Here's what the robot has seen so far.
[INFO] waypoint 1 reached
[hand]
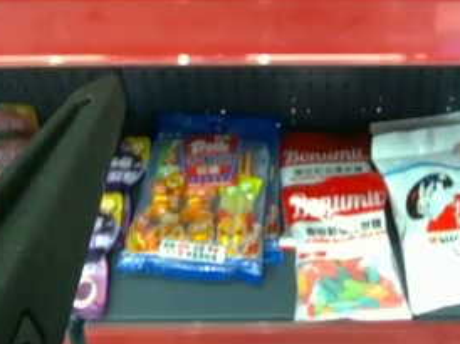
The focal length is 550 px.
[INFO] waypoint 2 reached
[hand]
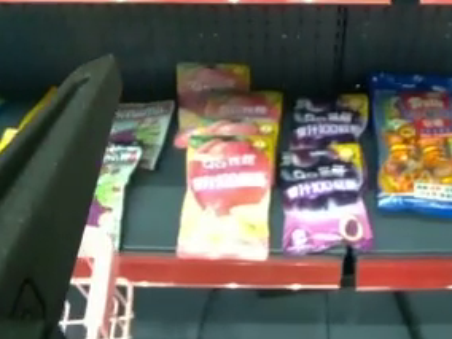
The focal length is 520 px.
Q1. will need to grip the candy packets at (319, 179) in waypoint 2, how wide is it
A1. I'd estimate 113 mm.

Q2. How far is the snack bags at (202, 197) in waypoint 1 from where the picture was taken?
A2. Looks like 664 mm.

